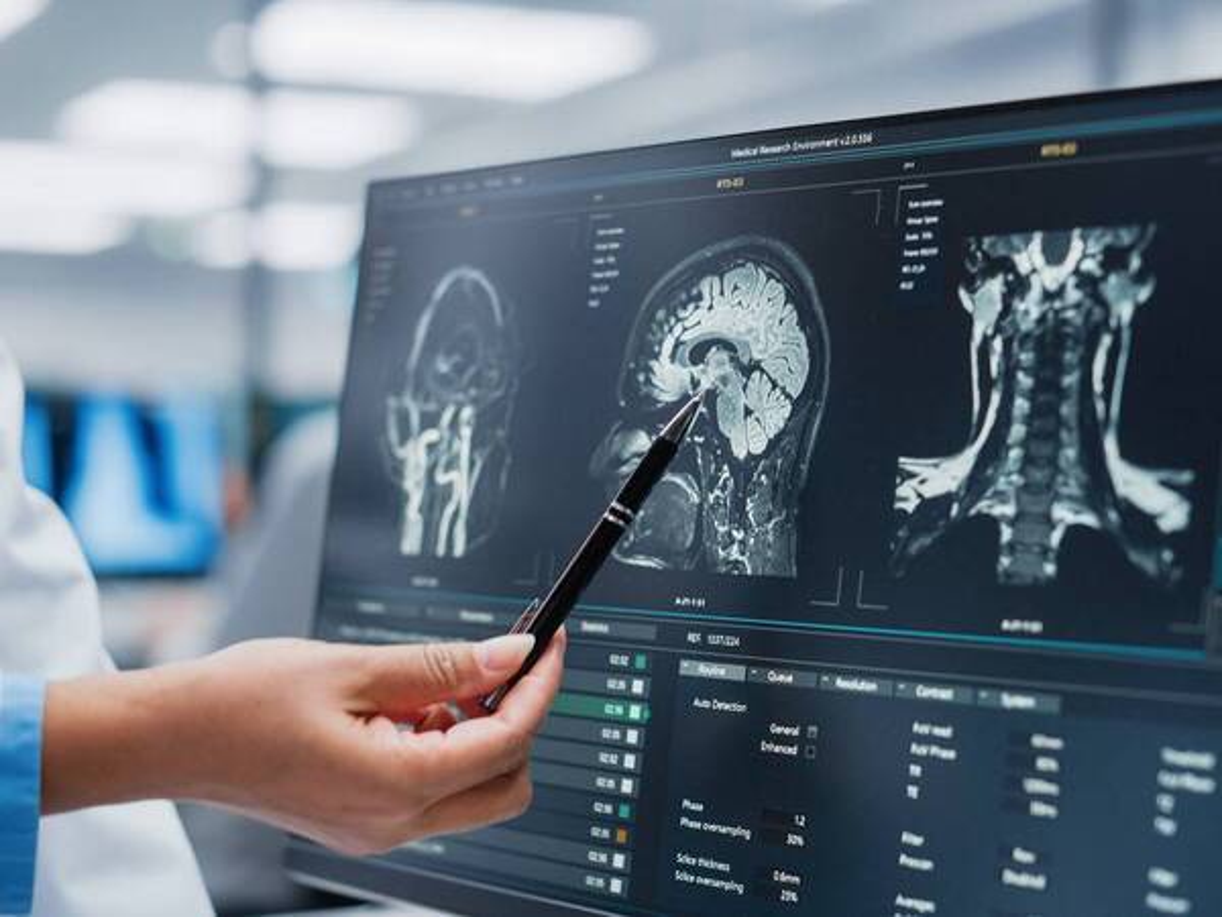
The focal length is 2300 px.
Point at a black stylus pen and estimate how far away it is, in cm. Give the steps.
Location: (599, 545)
Edges: (485, 708), (705, 390)
Size in the image = sqrt((705 - 485)^2 + (708 - 390)^2) = 387 px
Actual size: about 12.5 cm
Depth = focal length * actual size / size in the image = 2300 * 12.5 / 387 = 74.3 cm
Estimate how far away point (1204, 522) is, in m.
0.669
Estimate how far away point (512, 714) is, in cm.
72.2
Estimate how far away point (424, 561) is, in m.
0.845
